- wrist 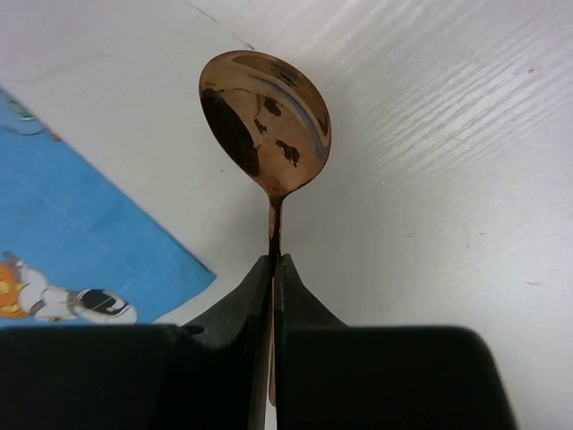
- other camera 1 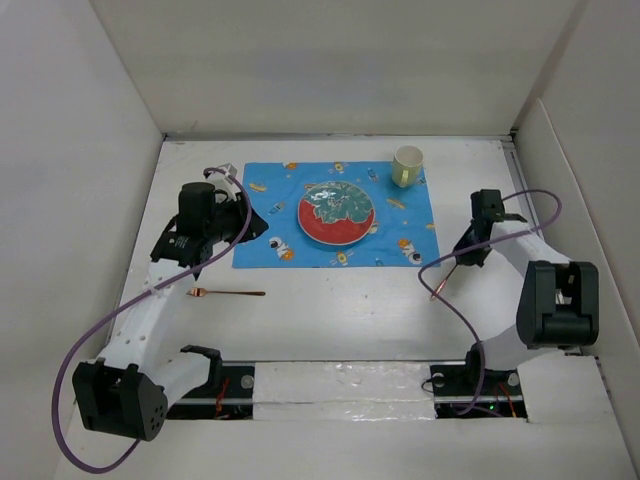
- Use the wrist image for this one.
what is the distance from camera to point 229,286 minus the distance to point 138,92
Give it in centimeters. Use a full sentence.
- Compared with point 138,92, point 229,286 is farther from the lens by 4.9 cm.
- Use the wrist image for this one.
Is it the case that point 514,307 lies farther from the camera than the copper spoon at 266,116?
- Yes
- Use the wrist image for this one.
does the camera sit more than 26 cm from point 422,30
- No
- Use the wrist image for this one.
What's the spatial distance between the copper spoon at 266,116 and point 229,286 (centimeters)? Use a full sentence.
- In the real scene, the copper spoon at 266,116 and point 229,286 are separated by 9.9 cm, point to point.
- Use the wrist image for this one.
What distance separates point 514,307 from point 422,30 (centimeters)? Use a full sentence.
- distance from point 514,307 to point 422,30 is roughly 14.5 cm
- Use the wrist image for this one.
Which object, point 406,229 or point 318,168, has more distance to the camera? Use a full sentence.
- When point 406,229 and point 318,168 are compared by camera distance, the farther is point 406,229.
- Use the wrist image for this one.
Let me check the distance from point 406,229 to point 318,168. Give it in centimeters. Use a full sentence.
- The real-world distance between point 406,229 and point 318,168 is approximately 5.8 cm.
